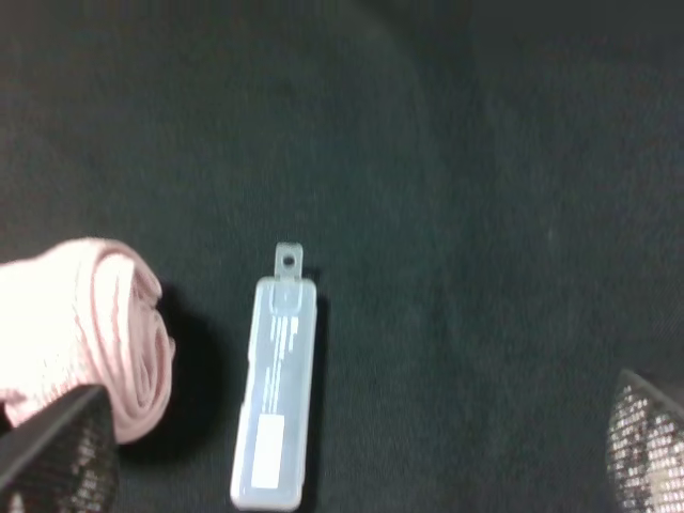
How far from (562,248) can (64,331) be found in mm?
295

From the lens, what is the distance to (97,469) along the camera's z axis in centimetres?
9.9

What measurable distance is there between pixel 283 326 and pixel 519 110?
239 millimetres

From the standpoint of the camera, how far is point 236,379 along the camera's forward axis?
0.37 metres

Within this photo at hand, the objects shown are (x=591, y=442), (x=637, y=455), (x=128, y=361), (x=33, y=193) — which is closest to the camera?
(x=637, y=455)

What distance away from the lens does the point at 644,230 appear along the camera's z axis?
0.43 metres

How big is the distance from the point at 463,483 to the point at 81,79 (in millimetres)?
374

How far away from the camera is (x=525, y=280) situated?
0.41m

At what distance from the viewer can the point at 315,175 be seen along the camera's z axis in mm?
439

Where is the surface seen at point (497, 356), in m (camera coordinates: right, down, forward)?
(0.090, 0.058, 0.382)

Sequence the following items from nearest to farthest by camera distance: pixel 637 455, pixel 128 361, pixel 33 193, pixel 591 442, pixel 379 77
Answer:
1. pixel 637 455
2. pixel 128 361
3. pixel 591 442
4. pixel 33 193
5. pixel 379 77

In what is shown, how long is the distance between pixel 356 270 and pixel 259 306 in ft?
0.22

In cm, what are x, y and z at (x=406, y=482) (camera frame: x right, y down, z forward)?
(3.3, 11.9, 34.6)

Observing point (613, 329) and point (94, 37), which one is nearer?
point (613, 329)

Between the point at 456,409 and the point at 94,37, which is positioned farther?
the point at 94,37

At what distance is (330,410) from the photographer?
36.3 cm

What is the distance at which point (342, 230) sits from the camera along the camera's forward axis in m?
0.42

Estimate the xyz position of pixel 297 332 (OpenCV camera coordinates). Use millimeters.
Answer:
(-27, 43, 372)

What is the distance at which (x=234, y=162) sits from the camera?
1.449ft

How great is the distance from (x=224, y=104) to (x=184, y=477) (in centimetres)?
25.6

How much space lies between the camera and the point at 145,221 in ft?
1.37

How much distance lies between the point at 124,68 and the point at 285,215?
173 millimetres

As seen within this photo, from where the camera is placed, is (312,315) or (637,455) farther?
(312,315)
